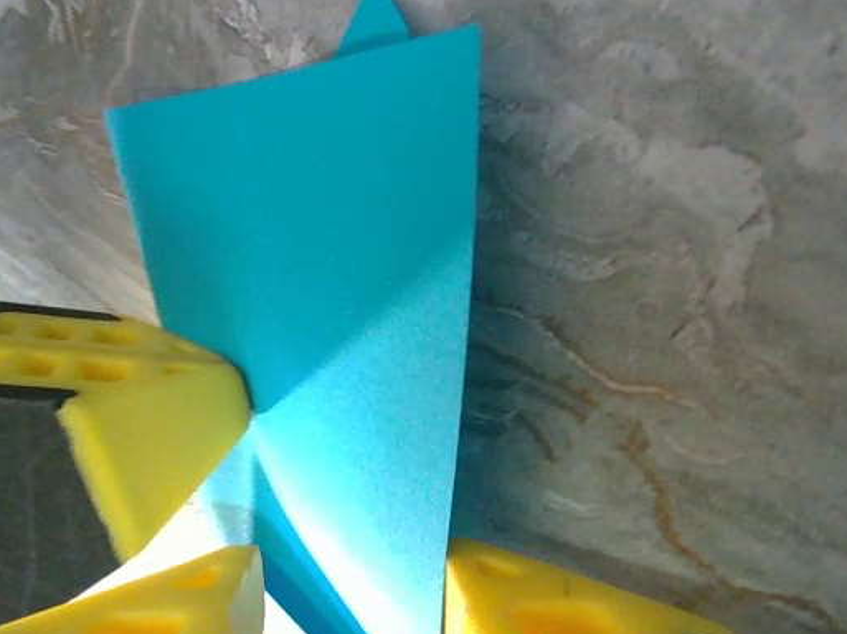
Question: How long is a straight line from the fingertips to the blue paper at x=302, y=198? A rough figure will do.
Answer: 6 cm

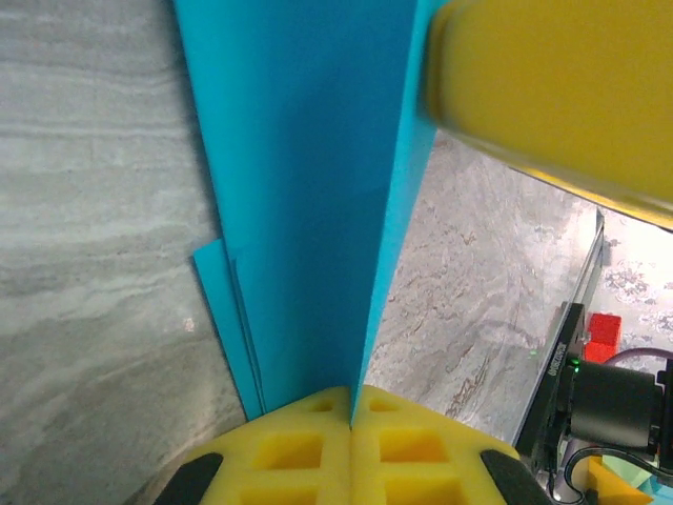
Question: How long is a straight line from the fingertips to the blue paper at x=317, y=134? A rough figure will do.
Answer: 6 cm

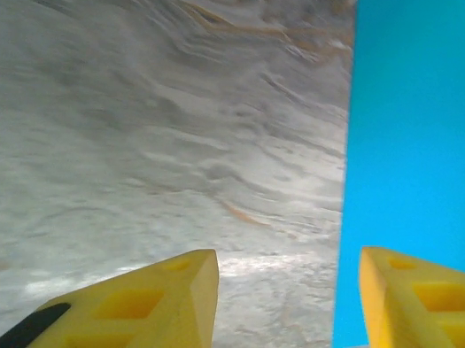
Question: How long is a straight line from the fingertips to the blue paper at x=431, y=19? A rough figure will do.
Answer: 15 cm

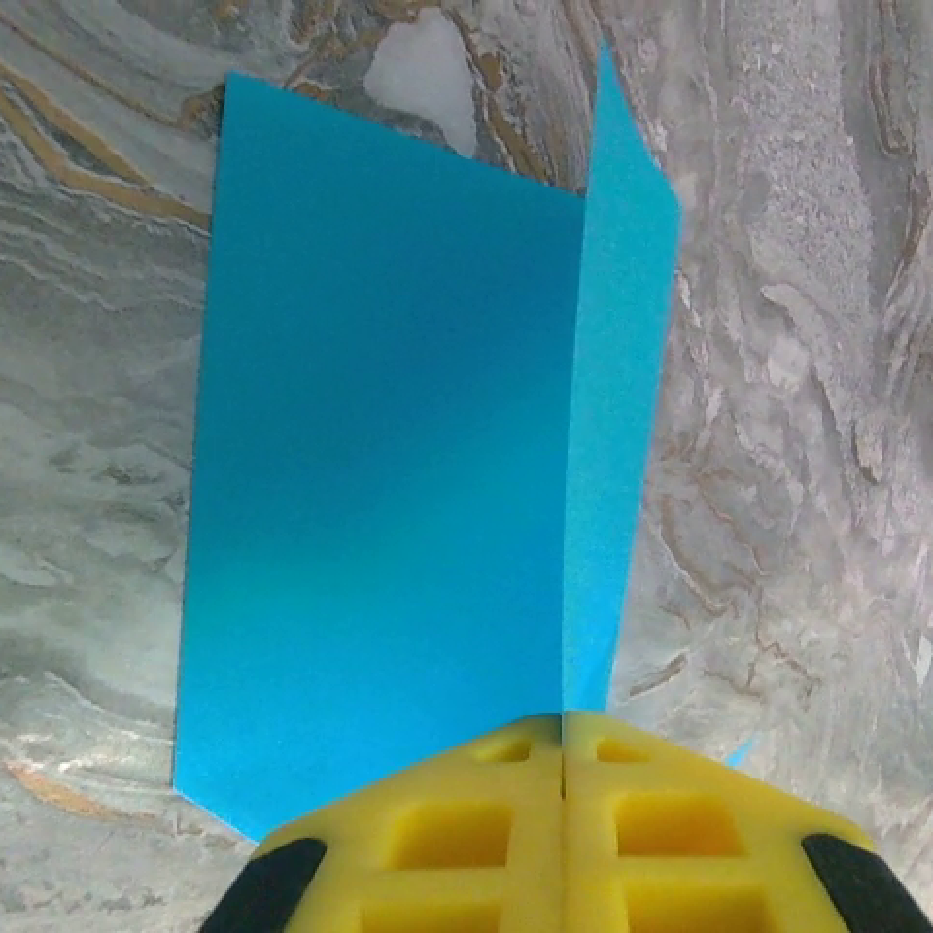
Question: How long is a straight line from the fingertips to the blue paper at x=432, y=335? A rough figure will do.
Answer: 6 cm

